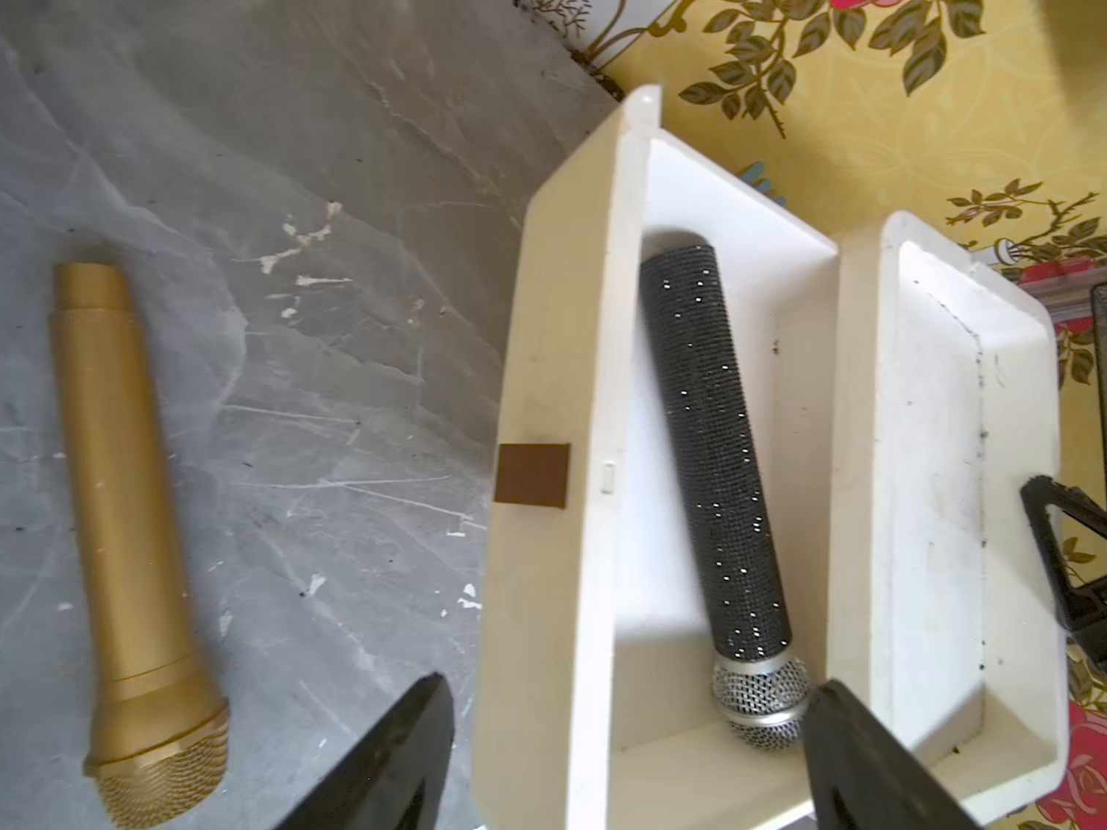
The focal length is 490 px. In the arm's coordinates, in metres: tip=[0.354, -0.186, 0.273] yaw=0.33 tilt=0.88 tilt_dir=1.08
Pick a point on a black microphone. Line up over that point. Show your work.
Black microphone: at (720, 490)
Spot straight below the gripper: (327, 550)
Gap right in the image ≈ 0.123 m
Gap up in the image ≈ 0.035 m
Image right, in the arm's axes = (cos(yaw), sin(yaw)) = (cos(0.33), sin(0.33)) = (0.946, 0.324)
Image up, in the arm's axes = (-sin(yaw), cos(yaw)) = (-0.324, 0.946)
Move = gap right · image right + gap up · image up = 0.123 · (0.946, 0.324) + 0.035 · (-0.324, 0.946) = (0.105, 0.073) m
Target = tip + move = (0.354, -0.186) + (0.105, 0.073) = (0.459, -0.113) m
Length of the move = √(0.105² + 0.073²) = 0.128 m
Lined up to begin with (within 0.02 m)? 0.128 ≥ 0.02, so no
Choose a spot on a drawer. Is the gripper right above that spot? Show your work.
Drawer: at (560, 383)
Spot straight below the gripper: (327, 550)
Gap right in the image ≈ 0.030 m
Gap up in the image ≈ 0.071 m
Image right, in the arm's axes = (cos(yaw), sin(yaw)) = (cos(0.33), sin(0.33)) = (0.946, 0.324)
Image up, in the arm's axes = (-sin(yaw), cos(yaw)) = (-0.324, 0.946)
Move = gap right · image right + gap up · image up = 0.030 · (0.946, 0.324) + 0.071 · (-0.324, 0.946) = (0.005, 0.077) m
Target = tip + move = (0.354, -0.186) + (0.005, 0.077) = (0.359, -0.109) m
Length of the move = √(0.005² + 0.077²) = 0.077 m
Lined up (within 0.02 m)? 0.077 ≥ 0.02, so no
